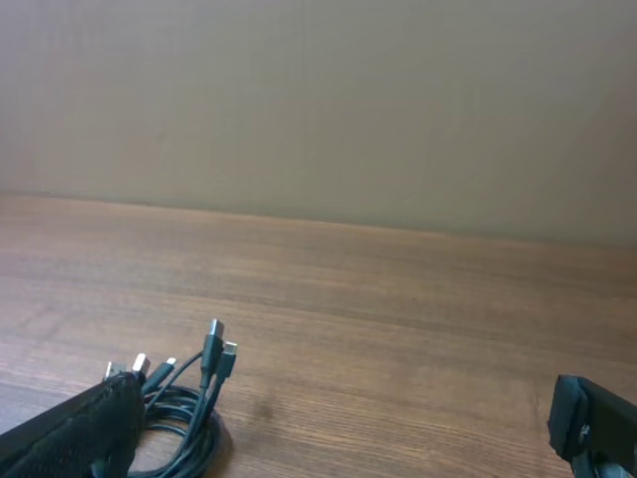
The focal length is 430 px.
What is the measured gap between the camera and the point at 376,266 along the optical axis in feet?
1.729

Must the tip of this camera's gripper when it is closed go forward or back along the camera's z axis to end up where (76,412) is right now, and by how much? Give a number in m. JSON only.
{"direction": "back", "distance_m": 0.018}

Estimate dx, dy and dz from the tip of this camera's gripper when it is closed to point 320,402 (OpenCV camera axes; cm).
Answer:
(-0.6, 9.2, 24.0)

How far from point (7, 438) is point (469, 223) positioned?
0.600 metres

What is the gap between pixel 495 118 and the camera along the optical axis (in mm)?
534

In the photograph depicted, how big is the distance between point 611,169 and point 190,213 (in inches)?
23.96

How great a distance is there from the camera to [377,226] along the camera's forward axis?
2.105 ft

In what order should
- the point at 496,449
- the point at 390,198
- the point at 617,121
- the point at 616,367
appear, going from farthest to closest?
the point at 390,198 > the point at 617,121 > the point at 616,367 > the point at 496,449

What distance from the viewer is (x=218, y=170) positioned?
2.238 ft

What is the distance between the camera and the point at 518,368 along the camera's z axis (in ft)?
1.166

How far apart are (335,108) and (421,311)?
0.306 meters

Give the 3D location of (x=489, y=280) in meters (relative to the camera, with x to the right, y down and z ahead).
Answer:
(0.200, 0.049, 0.488)

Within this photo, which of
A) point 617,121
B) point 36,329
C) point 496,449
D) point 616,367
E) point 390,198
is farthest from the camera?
point 390,198

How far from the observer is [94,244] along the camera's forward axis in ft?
1.990

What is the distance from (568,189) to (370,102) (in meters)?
0.288

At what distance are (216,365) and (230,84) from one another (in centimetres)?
44.1

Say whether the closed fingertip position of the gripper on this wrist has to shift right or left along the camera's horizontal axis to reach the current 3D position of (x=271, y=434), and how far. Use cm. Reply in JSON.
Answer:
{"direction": "left", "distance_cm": 4.1}

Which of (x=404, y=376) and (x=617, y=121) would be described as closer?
(x=404, y=376)

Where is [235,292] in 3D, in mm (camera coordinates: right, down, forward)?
(-90, 59, 484)

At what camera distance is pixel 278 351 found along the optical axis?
39.2 centimetres

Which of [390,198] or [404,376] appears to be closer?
[404,376]

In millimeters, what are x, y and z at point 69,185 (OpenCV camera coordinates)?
(-427, -93, 776)

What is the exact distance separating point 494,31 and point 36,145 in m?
0.736

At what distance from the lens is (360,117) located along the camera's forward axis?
1.914ft

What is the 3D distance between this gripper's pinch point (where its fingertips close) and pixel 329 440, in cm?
23.5

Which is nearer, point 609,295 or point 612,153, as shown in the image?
point 609,295

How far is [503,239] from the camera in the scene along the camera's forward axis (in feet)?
1.912
